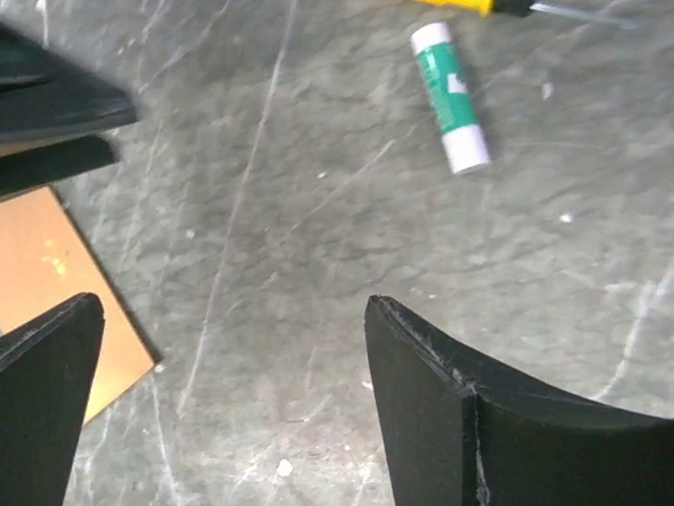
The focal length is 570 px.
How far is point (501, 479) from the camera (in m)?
0.069
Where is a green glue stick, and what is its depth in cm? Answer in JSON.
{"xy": [460, 132], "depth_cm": 29.9}
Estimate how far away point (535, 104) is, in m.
0.300
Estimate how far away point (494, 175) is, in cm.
30.8
